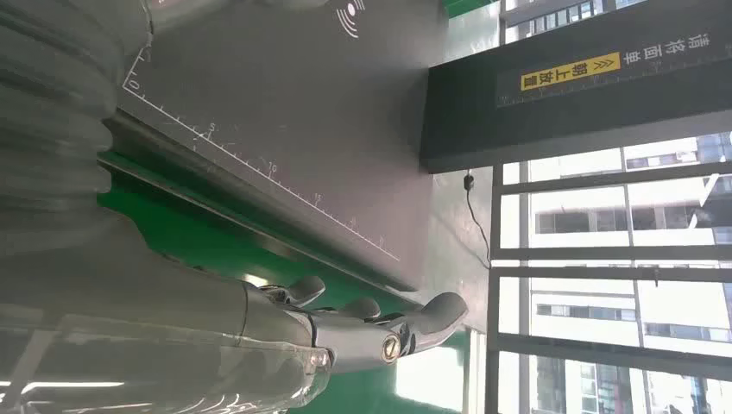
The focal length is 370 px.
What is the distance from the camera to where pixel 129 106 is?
18.2cm

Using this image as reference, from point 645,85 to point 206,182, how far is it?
393mm

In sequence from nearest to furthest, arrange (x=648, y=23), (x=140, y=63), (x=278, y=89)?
(x=140, y=63) → (x=278, y=89) → (x=648, y=23)

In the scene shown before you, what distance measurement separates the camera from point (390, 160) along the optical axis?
39.7cm

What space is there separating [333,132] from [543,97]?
24.0 centimetres

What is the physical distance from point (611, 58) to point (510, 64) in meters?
0.103

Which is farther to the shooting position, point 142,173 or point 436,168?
point 436,168

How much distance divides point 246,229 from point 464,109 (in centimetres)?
30.3

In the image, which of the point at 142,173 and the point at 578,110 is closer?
the point at 142,173

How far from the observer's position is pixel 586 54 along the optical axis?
39.1 centimetres

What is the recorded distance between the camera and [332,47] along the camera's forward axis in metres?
0.322

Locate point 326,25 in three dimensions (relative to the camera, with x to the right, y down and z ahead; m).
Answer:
(-0.033, -0.159, 0.315)

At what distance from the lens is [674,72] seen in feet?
1.105

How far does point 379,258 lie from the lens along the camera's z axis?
0.372 meters

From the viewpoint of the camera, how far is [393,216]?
1.303ft

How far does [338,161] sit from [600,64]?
292mm

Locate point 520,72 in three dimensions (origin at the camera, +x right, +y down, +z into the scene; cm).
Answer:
(17.9, -16.2, 42.7)

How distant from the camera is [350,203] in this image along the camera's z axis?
333 mm

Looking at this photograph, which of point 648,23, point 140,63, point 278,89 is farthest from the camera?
point 648,23

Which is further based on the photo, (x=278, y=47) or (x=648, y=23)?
(x=648, y=23)

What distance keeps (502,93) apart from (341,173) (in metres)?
0.233

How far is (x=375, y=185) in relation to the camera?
0.371 metres

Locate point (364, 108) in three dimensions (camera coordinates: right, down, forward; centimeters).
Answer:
(0.0, -10.0, 35.9)
